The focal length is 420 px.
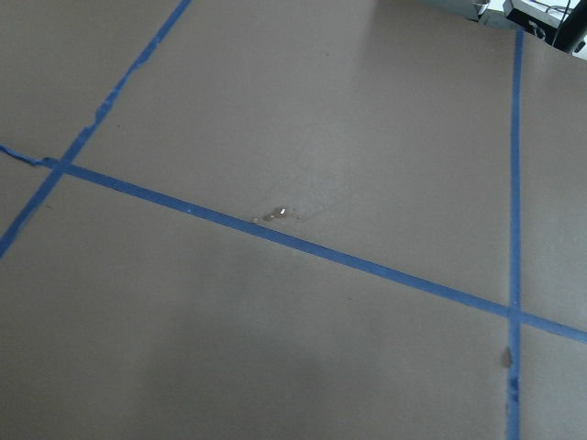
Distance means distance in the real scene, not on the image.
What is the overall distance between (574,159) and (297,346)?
0.381 meters

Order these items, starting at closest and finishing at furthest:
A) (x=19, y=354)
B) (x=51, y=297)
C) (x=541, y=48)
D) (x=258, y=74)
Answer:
(x=19, y=354) < (x=51, y=297) < (x=258, y=74) < (x=541, y=48)

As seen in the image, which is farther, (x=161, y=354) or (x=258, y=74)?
(x=258, y=74)

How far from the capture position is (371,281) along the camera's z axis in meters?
0.351

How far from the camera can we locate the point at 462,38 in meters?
0.544

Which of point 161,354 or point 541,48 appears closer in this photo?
point 161,354

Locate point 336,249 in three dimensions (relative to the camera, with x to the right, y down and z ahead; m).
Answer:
(0.035, 0.026, 0.360)

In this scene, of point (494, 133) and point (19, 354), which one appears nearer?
point (19, 354)

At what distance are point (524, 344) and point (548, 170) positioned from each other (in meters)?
0.205

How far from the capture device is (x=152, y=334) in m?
0.300

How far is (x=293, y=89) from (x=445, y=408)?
32.6 cm

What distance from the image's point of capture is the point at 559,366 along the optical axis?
13.52 inches

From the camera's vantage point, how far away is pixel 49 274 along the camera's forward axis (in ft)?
1.010

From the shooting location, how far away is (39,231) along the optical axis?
323 mm

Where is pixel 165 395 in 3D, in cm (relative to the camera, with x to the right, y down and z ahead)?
(-8.6, 11.8, 28.3)

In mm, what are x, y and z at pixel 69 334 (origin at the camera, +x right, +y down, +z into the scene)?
(-155, 79, 291)

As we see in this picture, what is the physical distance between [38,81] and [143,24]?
0.126 metres

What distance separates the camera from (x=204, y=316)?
12.31 inches

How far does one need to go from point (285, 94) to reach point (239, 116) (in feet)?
0.193

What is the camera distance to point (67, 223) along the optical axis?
33.0cm

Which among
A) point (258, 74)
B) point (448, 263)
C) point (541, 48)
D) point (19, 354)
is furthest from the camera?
point (541, 48)

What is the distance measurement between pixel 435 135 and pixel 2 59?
1.419 feet

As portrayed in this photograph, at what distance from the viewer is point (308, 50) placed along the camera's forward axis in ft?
1.575
